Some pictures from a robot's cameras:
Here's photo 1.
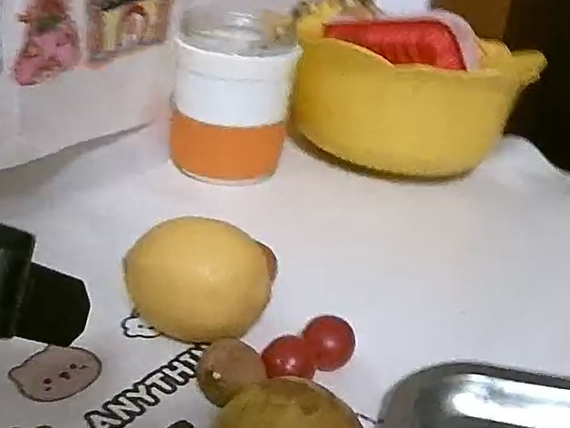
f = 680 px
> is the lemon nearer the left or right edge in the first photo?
left
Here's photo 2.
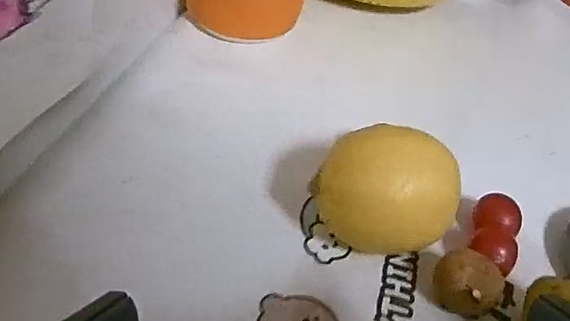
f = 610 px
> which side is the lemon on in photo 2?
right
